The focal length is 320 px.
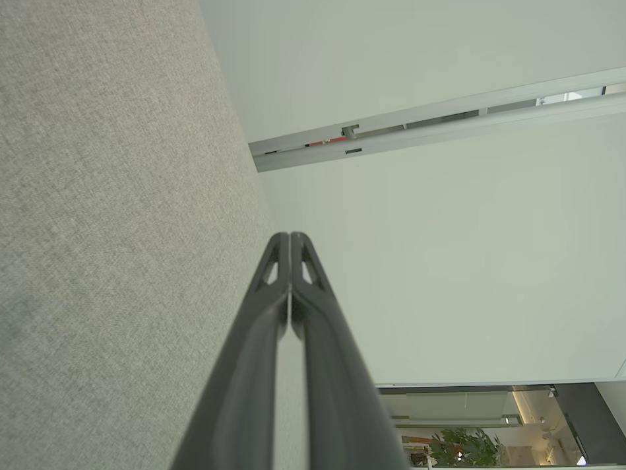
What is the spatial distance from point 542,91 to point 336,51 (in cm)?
41.1

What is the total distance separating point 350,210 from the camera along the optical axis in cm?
80.4

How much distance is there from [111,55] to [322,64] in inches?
19.76

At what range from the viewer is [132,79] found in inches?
7.64

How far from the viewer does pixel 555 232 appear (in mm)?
828

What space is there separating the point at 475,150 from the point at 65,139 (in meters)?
0.748

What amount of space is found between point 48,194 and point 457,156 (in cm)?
74.5

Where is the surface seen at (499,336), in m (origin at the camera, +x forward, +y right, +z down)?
(1.053, 0.580, 0.315)

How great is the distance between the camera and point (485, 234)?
838 millimetres

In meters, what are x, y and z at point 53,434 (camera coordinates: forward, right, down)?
(0.127, -0.113, 0.088)

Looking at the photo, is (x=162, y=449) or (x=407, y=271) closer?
(x=162, y=449)

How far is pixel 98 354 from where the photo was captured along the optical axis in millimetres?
152

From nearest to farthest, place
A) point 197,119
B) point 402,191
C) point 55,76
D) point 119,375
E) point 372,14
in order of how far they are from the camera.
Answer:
1. point 55,76
2. point 119,375
3. point 197,119
4. point 372,14
5. point 402,191

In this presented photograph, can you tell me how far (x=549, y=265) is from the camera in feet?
2.910

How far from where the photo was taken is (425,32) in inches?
22.84

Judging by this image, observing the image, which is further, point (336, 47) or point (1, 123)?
point (336, 47)

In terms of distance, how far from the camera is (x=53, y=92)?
13.9 centimetres

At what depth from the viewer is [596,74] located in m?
0.632

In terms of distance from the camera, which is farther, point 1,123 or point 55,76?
point 55,76

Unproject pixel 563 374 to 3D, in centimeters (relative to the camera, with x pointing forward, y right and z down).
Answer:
(114.2, 84.2, 47.1)

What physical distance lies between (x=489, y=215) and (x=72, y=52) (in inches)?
33.74

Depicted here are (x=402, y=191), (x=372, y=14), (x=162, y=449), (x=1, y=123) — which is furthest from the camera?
(x=402, y=191)

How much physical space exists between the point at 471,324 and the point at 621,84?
697mm
